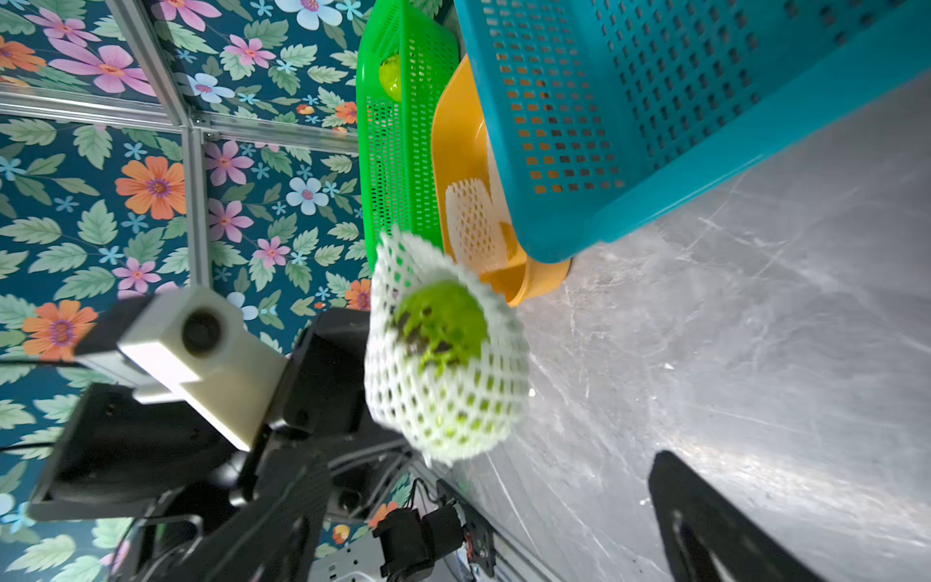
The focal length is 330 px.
tool-frame planar fingertip move to the green basket near (422,47) (inches; positive means right and down): -2.9, -6.0
the perforated blue basket near (638,98) fingertip range (inches): 10.5
